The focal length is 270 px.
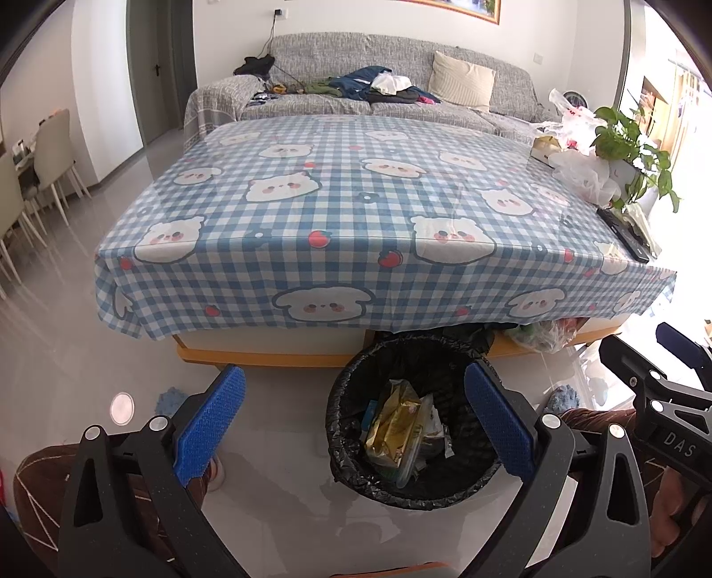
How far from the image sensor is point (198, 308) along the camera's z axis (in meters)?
0.339

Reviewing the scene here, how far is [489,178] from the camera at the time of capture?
42.6 cm

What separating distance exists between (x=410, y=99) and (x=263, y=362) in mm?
1362

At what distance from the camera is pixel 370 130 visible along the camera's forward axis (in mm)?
559

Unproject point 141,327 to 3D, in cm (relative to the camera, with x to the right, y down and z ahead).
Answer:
(-37.1, 6.1, 37.1)

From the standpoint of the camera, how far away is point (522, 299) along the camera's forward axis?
362 millimetres

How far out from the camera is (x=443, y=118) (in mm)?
1070

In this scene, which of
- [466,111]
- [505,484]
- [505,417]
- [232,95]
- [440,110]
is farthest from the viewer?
[466,111]

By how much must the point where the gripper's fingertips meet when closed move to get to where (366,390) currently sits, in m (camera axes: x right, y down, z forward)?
(0.022, 0.136, 0.324)

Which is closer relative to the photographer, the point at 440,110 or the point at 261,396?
the point at 261,396

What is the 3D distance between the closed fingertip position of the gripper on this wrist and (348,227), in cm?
19.0

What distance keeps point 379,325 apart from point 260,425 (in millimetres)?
411

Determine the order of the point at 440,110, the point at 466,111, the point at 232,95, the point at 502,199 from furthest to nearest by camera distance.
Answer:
the point at 466,111 > the point at 440,110 > the point at 232,95 > the point at 502,199

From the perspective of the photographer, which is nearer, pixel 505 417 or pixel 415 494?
pixel 505 417

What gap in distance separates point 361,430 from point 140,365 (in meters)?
0.685

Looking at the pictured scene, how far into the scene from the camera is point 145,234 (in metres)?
0.279

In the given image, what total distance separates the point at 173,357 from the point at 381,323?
641mm

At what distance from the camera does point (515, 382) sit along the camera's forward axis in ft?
2.117

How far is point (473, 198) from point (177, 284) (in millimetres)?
429

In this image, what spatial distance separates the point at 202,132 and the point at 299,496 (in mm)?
1469

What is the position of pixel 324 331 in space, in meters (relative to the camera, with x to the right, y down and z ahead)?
(-0.049, 0.066, 0.453)

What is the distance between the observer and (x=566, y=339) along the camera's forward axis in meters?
0.509

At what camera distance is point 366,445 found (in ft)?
1.305

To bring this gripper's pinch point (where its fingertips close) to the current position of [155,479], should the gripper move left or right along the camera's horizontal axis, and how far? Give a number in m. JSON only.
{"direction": "left", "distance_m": 0.049}

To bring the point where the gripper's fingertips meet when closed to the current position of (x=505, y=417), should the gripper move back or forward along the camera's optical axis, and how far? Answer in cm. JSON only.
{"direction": "back", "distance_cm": 5.7}

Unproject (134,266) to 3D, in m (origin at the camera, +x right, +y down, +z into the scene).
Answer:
(-0.286, -0.033, 0.272)

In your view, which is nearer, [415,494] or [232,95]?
[415,494]
